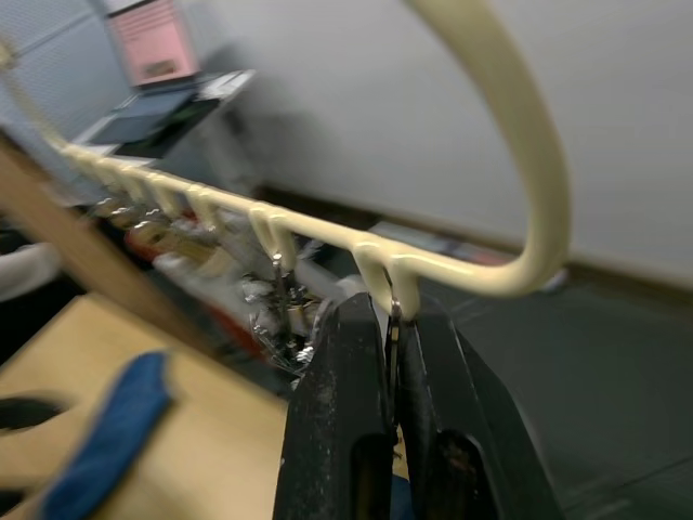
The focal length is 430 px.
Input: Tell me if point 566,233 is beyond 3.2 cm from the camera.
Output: yes
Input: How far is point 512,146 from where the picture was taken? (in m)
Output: 0.069 m
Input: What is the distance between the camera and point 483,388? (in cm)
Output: 6.5 cm
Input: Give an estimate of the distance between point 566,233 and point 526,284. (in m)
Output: 0.011 m
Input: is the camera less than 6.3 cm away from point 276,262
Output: no
